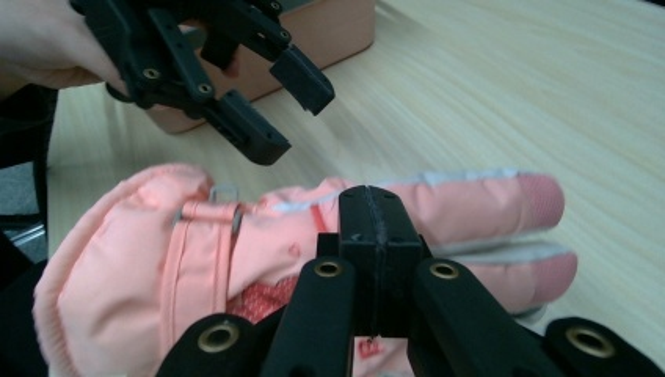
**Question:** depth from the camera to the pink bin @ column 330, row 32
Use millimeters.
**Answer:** 321mm

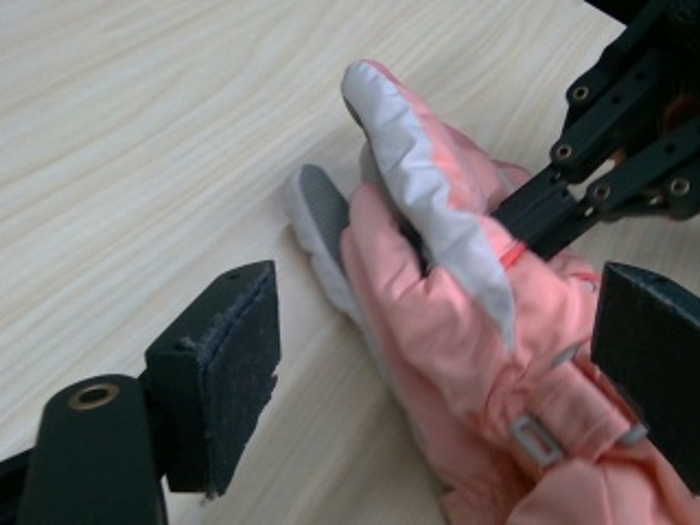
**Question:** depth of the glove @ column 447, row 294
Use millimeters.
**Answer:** 138mm

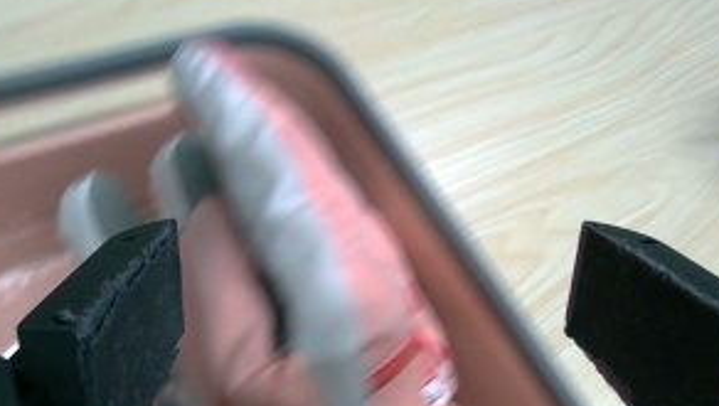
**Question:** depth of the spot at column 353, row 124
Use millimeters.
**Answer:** 219mm

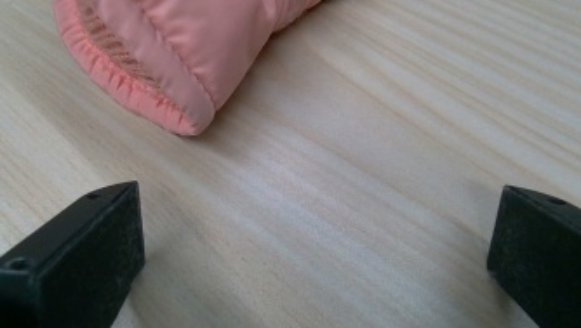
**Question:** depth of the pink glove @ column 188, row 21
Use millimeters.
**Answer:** 89mm

